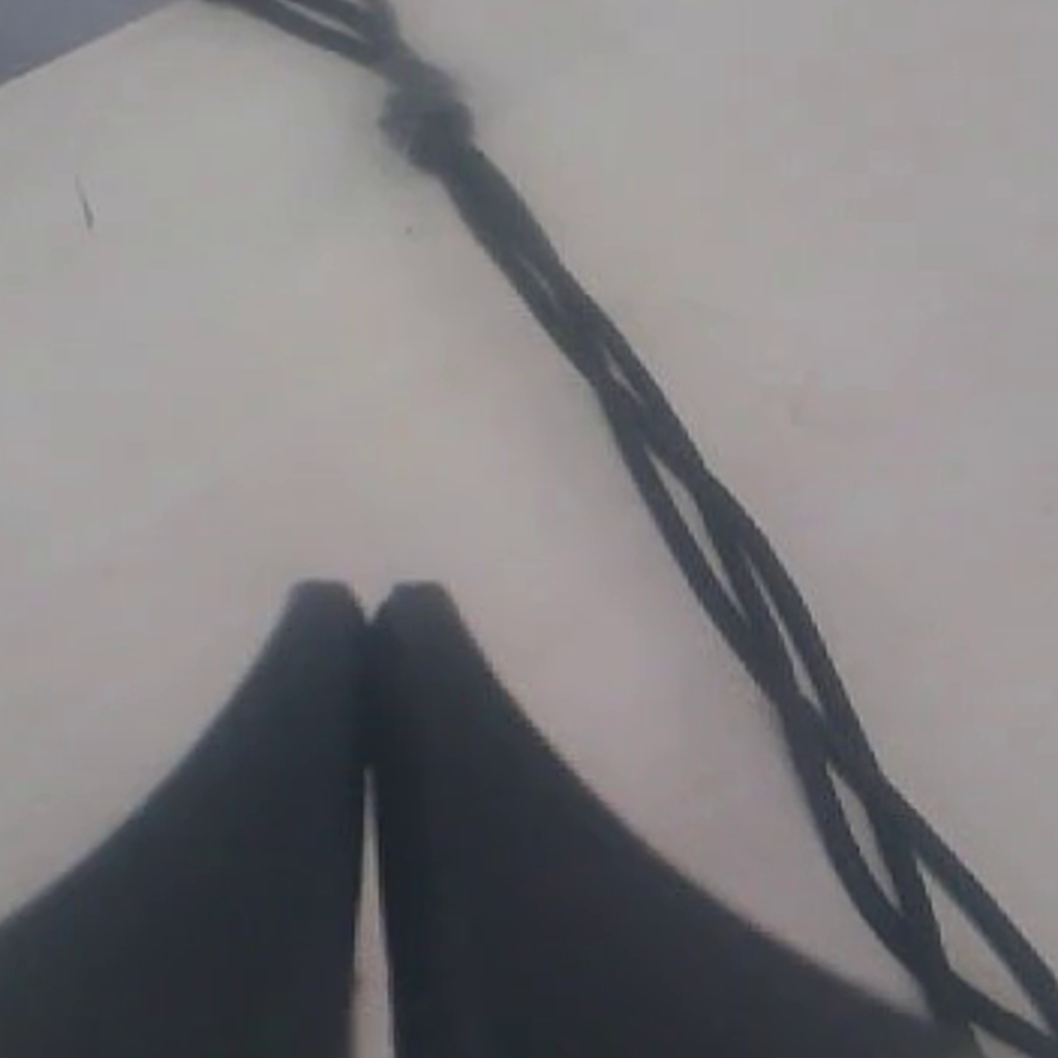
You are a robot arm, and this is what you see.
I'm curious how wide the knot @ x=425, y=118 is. Maybe 1.2 in.
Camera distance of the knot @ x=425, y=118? Depth: 20.7 in.
